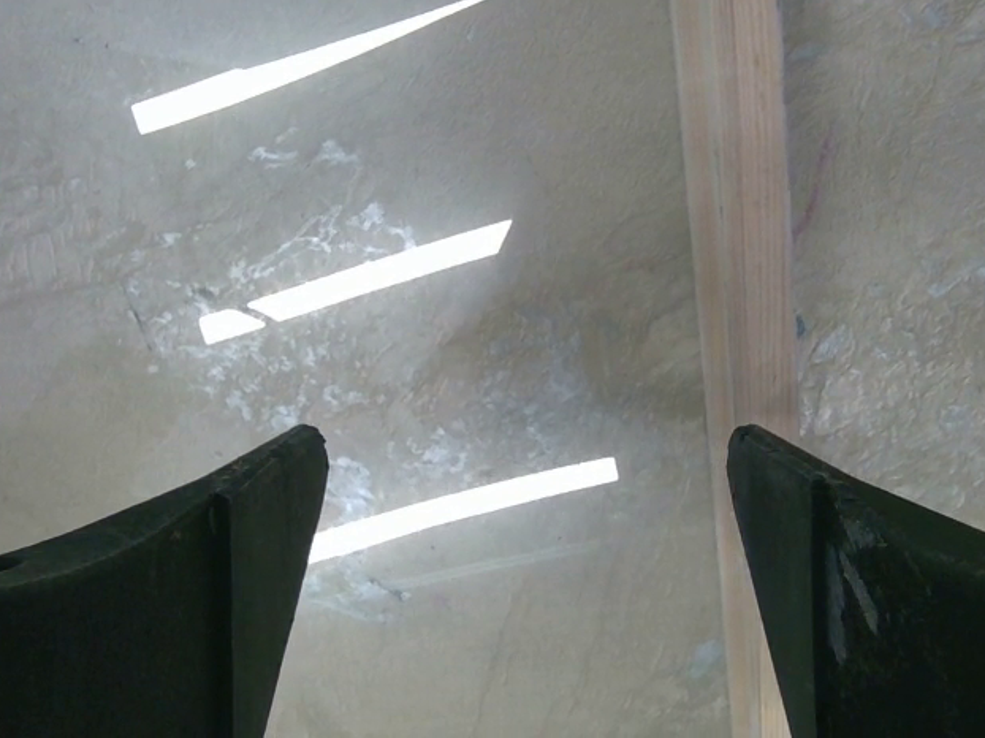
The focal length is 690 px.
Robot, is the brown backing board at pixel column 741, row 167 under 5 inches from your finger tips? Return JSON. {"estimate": true}
